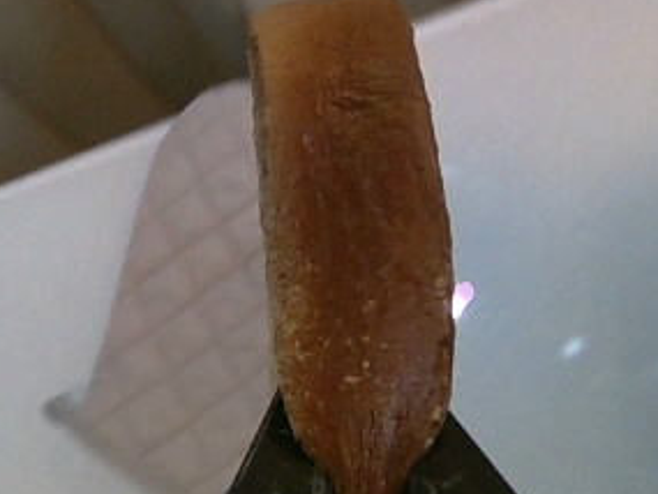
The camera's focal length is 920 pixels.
the spot at pixel (35,47) depth: 34.8 inches
the spot at pixel (107,81) behind the spot at pixel (548,70) (depth): 14.9 inches
depth order the spot at pixel (105,474) vs the spot at pixel (354,169) - farther: the spot at pixel (105,474)
the bread at (347,218) distance from viewpoint: 3.6 inches
